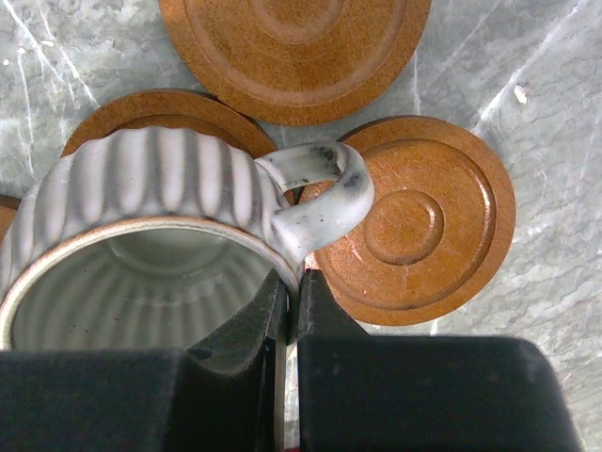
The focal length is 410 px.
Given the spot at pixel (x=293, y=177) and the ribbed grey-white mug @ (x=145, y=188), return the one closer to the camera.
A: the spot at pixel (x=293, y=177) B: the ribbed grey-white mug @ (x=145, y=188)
B: the ribbed grey-white mug @ (x=145, y=188)
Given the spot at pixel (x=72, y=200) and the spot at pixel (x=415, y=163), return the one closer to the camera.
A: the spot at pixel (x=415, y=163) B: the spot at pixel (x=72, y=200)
B: the spot at pixel (x=72, y=200)
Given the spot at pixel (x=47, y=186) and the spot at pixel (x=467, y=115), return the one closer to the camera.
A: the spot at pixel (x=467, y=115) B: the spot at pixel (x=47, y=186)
B: the spot at pixel (x=47, y=186)
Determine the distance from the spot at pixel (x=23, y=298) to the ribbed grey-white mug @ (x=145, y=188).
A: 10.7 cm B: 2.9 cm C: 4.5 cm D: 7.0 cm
C: 4.5 cm
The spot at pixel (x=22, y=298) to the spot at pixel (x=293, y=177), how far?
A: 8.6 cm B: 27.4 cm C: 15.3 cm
A: 8.6 cm
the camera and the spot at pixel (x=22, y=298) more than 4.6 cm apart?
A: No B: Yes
B: Yes
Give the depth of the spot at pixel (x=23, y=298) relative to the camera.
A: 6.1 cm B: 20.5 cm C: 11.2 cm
C: 11.2 cm
